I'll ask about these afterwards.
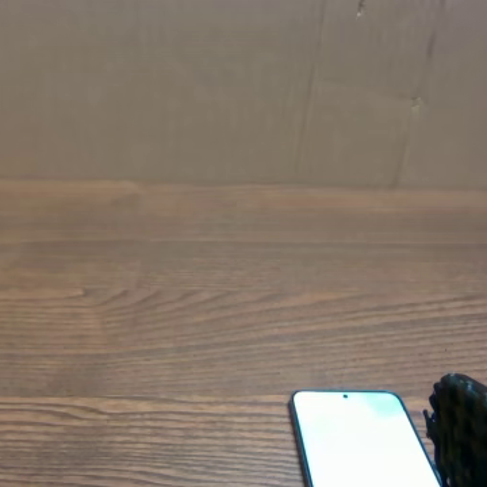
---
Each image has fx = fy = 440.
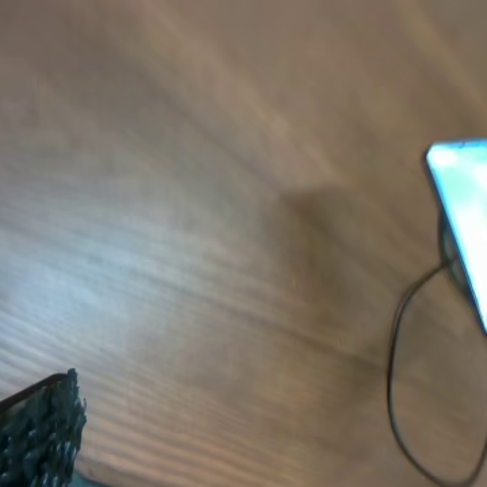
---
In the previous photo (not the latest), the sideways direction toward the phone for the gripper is right.
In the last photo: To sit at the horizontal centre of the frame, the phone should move left.
